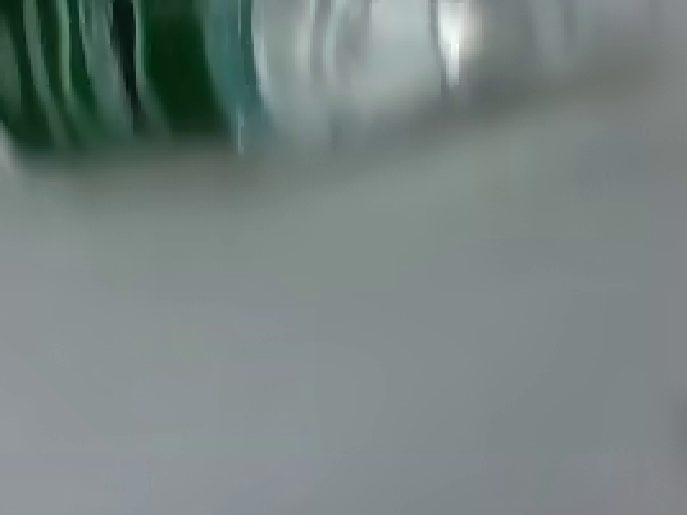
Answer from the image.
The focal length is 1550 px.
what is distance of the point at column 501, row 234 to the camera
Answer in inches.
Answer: 13.8 in
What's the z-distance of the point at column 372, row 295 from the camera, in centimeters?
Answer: 35.1 cm
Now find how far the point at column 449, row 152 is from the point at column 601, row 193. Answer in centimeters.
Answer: 3.8 cm
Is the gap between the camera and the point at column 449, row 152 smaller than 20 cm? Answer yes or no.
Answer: No
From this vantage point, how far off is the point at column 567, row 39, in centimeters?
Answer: 36.9 cm
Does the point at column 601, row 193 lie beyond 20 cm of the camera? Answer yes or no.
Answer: Yes
